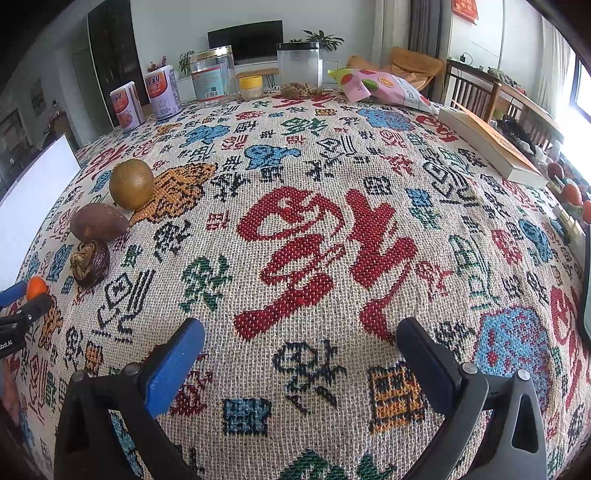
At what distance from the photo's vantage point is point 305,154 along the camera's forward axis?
0.709 ft

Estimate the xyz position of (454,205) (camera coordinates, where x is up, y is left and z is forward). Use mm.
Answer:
(45, -142, 169)

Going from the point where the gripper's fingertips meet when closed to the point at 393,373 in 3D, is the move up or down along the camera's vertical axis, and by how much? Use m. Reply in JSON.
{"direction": "down", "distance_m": 0.023}

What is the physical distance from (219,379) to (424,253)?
14.6 cm

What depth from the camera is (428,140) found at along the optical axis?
239 mm

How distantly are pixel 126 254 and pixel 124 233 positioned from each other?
0.68 inches

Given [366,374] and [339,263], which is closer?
[366,374]

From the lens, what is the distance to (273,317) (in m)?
0.118

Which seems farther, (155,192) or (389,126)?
(389,126)

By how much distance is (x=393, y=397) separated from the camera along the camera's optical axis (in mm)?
88

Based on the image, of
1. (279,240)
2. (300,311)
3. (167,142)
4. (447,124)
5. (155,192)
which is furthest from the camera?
(447,124)

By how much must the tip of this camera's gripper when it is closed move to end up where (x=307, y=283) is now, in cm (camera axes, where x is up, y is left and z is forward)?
(2.0, -0.4, 0.0)

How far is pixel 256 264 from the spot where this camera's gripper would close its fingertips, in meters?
0.041

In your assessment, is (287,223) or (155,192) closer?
(287,223)

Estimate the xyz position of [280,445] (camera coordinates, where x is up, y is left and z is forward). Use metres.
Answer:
(-0.088, 0.009, 0.077)

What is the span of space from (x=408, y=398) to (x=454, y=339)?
4.5 centimetres

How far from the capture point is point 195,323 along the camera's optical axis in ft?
0.330

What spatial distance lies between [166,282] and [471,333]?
0.195 metres

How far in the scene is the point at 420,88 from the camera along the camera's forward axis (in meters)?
1.256

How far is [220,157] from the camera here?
0.218m

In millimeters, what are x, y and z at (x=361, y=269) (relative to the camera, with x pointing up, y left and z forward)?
(-9, -38, 134)

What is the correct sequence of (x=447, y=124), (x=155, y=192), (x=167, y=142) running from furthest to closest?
1. (x=447, y=124)
2. (x=167, y=142)
3. (x=155, y=192)

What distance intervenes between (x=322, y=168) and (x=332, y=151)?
1.97 inches

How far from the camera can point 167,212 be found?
6.81 inches

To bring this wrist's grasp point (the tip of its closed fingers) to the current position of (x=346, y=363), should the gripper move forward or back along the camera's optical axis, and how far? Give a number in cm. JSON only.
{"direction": "back", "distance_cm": 2.8}

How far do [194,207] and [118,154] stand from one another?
1.002 feet

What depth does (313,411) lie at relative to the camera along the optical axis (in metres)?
0.088
